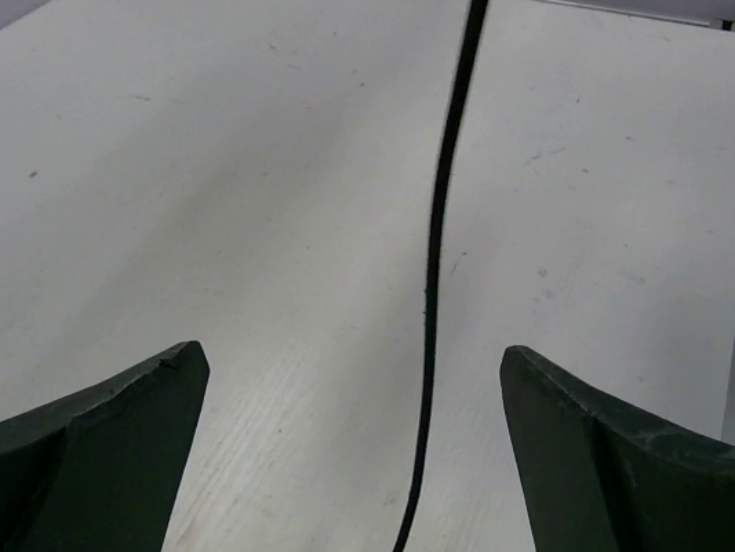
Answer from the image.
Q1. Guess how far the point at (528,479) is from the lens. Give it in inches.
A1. 4.8 in

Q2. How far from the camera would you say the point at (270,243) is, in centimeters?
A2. 35.4 cm

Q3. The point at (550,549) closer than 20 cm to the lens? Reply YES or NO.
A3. YES

